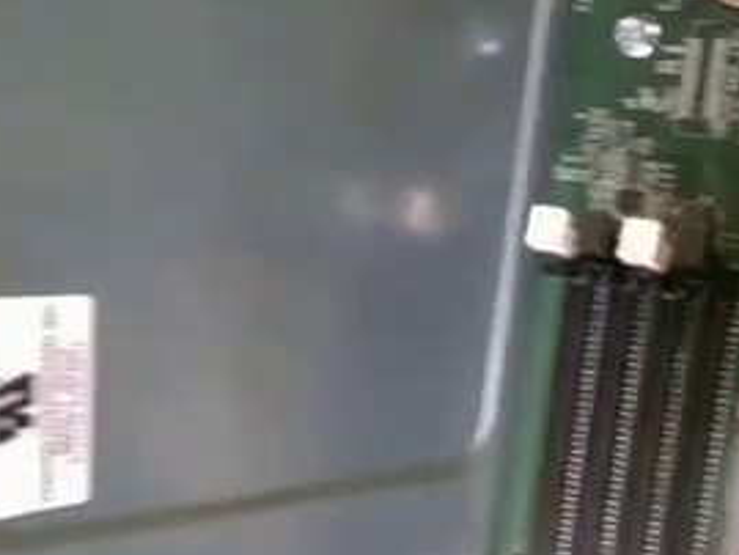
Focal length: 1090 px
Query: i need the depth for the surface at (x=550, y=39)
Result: Roughly 224 millimeters.
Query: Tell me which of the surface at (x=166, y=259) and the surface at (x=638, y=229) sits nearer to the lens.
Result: That would be the surface at (x=166, y=259).
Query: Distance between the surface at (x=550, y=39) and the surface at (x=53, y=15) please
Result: It comes to 109 millimeters.
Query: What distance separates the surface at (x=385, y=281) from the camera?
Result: Roughly 199 millimeters.
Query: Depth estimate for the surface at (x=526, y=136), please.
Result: 223 millimeters, roughly.
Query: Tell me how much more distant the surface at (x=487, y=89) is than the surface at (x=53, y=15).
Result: 66 millimeters more distance.
